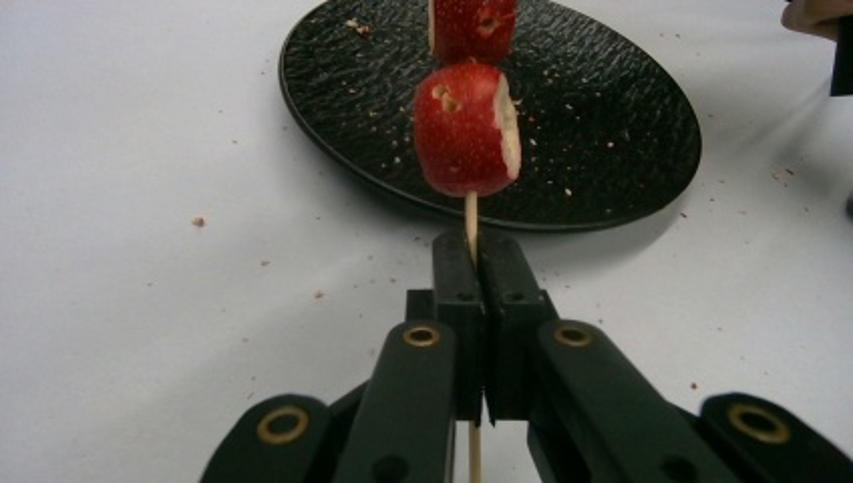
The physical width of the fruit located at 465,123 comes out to 0.021 m.
